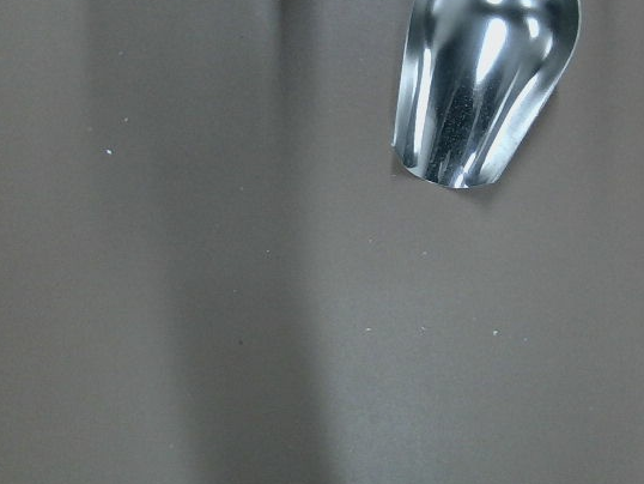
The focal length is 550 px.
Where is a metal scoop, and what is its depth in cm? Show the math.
Pixel: (492, 34)
Endpoints: (409, 32), (566, 66)
Apparent size = √((566 - 409)² + (66 - 32)²) = 161 px
True size ≈ 9.5 cm
Distance from the camera = focal length · true size / apparent size = 550 · 9.5 / 161 = 32.5 cm
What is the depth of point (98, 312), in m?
0.356
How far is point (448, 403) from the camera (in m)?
0.362
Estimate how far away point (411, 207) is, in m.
0.358
